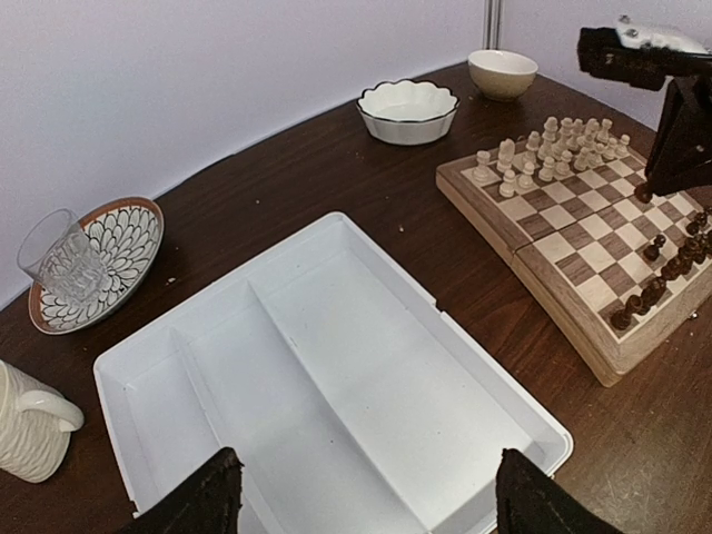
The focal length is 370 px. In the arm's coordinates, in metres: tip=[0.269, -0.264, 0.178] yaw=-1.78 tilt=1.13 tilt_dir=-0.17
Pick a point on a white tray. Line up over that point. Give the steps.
White tray: pixel (369, 419)
Where the gripper would land: (390, 514)
Offset right in the picture: about -0.014 m
Offset up in the picture: about 0.070 m
Picture right, in the arm's axes = (cos(yaw), sin(yaw)) = (cos(-1.78), sin(-1.78)) = (-0.208, -0.978)
Picture up, in the arm's axes = (-sin(yaw), cos(yaw)) = (0.978, -0.208)
Move = offset right * picture right + offset up * picture up = -0.014 * (-0.208, -0.978) + 0.070 * (0.978, -0.208) = (0.071, -0.001) m
Goal = tip + move = (0.269, -0.264) + (0.071, -0.001) = (0.340, -0.265) m
Distance to move = sqrt(0.071^2 + (-0.001)^2) = 0.071 m
Already lined up (within 0.02 m)? 0.071 >= 0.02, so no
